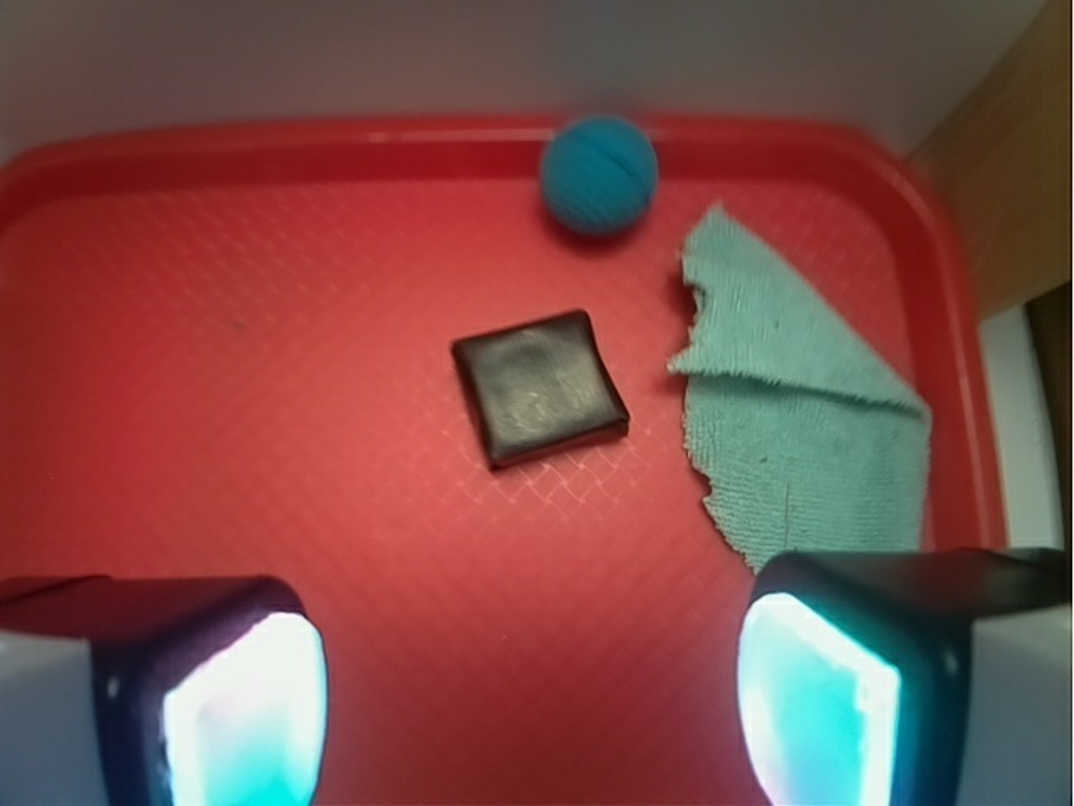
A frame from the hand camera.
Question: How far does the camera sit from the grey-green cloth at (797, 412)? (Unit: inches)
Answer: That's 7.5 inches.

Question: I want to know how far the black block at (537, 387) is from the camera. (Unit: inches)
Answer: It's roughly 7.2 inches from the lens.

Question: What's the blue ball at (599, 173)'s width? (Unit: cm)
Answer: It's about 4.2 centimeters across.

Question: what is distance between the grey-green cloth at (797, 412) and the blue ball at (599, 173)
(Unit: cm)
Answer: Approximately 10.8 centimeters.

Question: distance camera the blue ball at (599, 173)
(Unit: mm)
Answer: The blue ball at (599, 173) sits about 191 millimeters away.

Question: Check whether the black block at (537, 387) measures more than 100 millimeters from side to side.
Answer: nope

